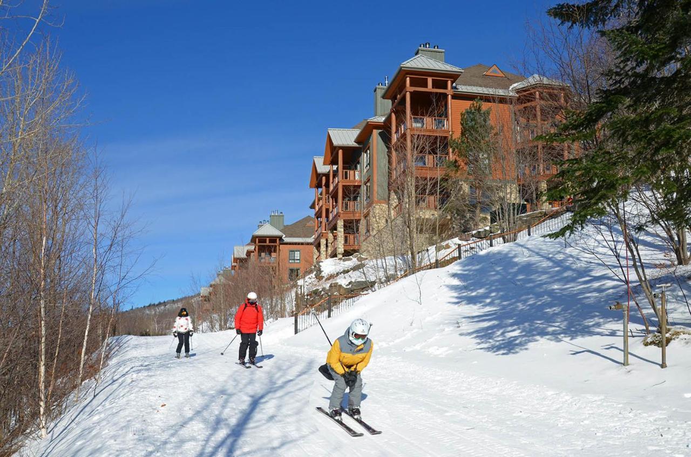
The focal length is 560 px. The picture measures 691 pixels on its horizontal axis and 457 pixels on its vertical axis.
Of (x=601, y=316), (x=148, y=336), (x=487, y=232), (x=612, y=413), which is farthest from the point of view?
(x=148, y=336)

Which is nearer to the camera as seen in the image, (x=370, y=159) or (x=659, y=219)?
(x=659, y=219)

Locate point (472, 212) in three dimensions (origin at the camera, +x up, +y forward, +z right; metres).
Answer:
(1.00, 35.56, 8.10)

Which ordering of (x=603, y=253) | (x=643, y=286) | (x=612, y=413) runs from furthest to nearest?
(x=603, y=253) → (x=643, y=286) → (x=612, y=413)

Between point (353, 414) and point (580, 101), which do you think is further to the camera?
point (580, 101)

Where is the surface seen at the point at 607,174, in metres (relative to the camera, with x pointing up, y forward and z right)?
(0.79, 8.09, 3.82)

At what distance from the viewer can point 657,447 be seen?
5969 mm

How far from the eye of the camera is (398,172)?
31.5 m

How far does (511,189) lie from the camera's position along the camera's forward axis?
2927 centimetres

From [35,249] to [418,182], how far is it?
70.9ft

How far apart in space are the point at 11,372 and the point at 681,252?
15836 mm

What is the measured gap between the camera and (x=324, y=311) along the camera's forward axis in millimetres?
27750

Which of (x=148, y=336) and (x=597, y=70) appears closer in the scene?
(x=597, y=70)

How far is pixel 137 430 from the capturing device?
24.0 ft

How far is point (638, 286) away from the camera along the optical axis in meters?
13.7

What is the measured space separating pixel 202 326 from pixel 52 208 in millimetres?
35788

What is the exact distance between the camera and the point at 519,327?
14070 millimetres

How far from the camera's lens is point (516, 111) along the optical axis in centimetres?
2816

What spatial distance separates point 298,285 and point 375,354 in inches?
848

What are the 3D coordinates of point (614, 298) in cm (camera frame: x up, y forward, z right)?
(-173, 1380, 667)

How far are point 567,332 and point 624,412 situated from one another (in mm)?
5260

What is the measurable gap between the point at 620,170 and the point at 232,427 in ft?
23.2

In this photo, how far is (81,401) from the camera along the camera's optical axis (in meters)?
12.6
